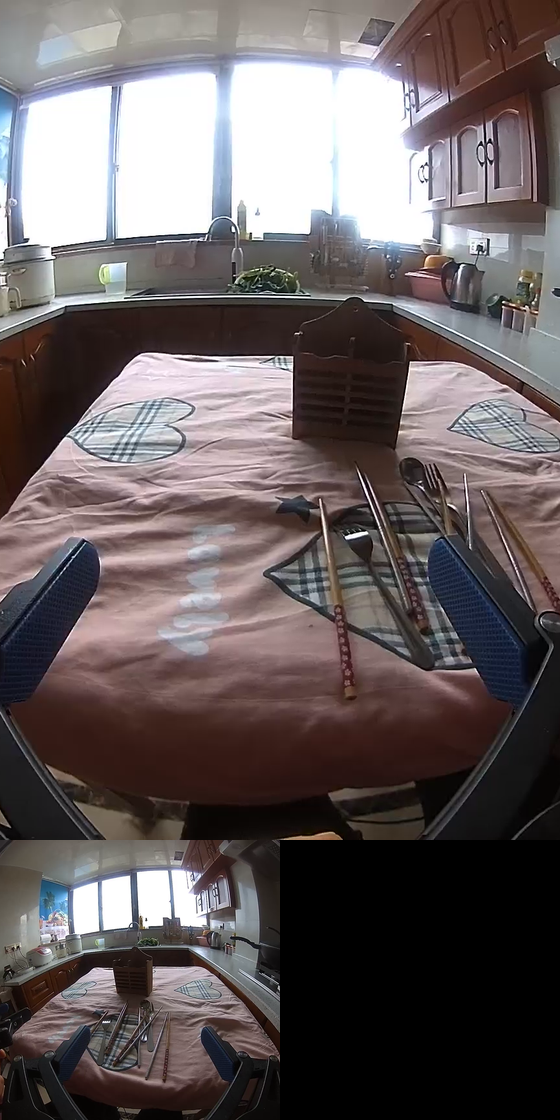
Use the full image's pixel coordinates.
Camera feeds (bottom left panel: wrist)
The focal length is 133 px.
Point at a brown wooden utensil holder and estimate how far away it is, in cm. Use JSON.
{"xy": [133, 974], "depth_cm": 50.2}
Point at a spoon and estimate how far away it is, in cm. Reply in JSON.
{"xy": [145, 1004], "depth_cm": 43.6}
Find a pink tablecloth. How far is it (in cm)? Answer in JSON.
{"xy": [196, 1018], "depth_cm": 35.3}
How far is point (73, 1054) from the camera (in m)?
0.075
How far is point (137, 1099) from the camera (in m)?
0.170
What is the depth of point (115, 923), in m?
2.220
